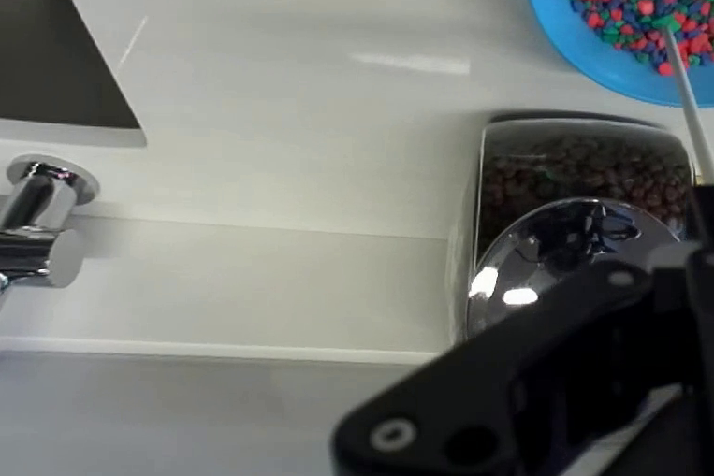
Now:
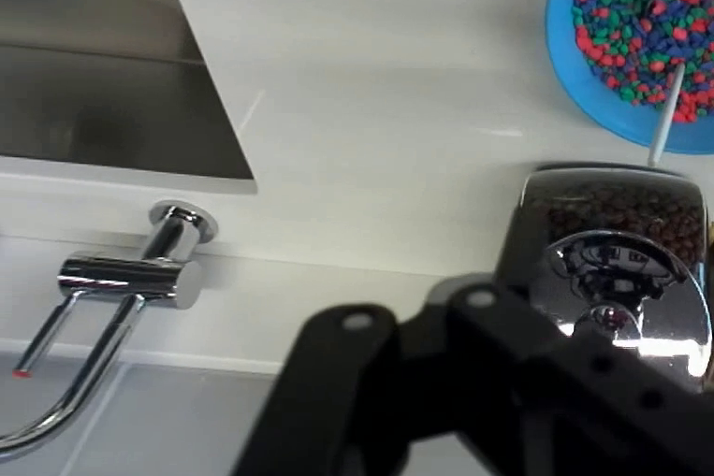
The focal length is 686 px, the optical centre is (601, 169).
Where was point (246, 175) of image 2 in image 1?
[131, 124]
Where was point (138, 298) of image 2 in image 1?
[1, 278]
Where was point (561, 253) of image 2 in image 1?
[535, 225]
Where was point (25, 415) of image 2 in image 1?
out of view
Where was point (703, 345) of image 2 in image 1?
hidden
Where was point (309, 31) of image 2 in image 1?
out of view
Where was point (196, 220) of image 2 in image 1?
[69, 178]
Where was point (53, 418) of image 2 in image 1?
out of view
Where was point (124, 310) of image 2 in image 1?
out of view
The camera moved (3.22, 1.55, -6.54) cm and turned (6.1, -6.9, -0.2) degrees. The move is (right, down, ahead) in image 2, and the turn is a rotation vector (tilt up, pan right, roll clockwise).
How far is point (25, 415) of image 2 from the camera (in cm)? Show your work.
In image 1: out of view, so can't triangulate
Estimated depth ≈ 53.8 cm
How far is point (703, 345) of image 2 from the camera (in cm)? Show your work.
In image 1: hidden, so can't triangulate
Estimated depth ≈ 43.0 cm
